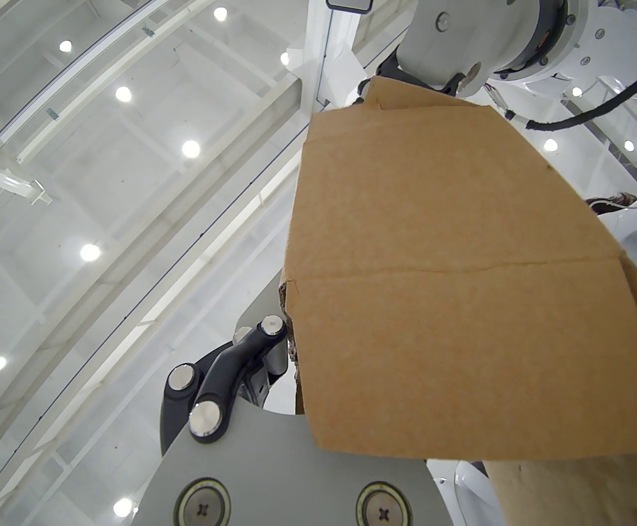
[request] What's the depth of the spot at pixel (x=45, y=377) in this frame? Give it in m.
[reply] 3.294
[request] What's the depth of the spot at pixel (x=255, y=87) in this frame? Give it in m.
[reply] 3.307
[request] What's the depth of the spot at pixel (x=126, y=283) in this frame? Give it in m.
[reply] 3.453
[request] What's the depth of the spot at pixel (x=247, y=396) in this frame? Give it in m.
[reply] 0.074
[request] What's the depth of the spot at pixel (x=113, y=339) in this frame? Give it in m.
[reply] 3.136
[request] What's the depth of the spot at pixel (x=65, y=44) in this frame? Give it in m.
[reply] 2.692
